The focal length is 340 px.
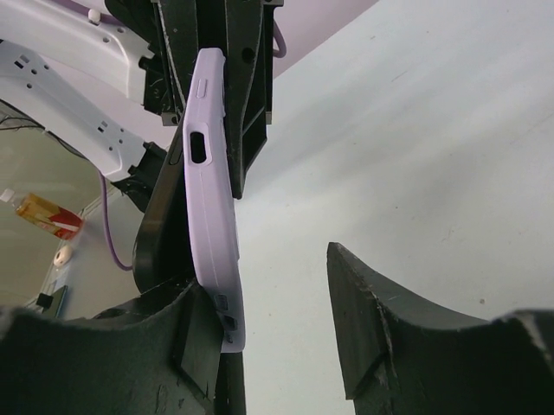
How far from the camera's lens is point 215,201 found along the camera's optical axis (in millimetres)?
103

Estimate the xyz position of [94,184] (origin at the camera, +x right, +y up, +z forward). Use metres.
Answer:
(-0.565, 0.075, 1.021)

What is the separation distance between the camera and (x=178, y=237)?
11.4 centimetres

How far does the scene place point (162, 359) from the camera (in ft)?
0.217

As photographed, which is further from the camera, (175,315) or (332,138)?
(332,138)

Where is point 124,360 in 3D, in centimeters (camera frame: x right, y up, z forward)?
(-2.5, -2.4, 5.2)

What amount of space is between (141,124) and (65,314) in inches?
17.45

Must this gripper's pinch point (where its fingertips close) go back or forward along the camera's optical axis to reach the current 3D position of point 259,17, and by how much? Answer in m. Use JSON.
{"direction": "forward", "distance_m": 0.043}

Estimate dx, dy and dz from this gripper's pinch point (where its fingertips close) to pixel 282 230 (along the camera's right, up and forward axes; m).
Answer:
(0.004, -0.011, 0.303)

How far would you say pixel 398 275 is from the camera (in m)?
0.323

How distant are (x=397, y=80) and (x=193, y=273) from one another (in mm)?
469

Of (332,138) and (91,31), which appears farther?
(332,138)

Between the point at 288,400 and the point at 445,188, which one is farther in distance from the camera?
the point at 445,188

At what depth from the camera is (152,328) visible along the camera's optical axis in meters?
0.063

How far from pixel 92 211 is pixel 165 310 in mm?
1002

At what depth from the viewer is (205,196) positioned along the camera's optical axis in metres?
0.104

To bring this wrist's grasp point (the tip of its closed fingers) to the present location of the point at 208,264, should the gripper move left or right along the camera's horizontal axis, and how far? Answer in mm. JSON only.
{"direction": "left", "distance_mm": 21}

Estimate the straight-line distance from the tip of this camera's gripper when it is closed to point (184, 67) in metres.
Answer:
0.122

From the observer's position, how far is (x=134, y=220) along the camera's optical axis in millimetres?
737

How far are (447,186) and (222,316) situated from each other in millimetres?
303

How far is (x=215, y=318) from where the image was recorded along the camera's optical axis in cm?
11.4

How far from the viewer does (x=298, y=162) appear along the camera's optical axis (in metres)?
0.510

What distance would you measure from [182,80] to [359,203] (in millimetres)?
262

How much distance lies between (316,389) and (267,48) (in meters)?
0.289

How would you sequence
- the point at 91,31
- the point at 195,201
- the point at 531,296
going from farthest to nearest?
the point at 91,31 > the point at 531,296 > the point at 195,201

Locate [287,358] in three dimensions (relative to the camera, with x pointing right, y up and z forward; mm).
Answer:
(7, -153, 346)

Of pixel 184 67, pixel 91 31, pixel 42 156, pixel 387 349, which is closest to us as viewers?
pixel 387 349
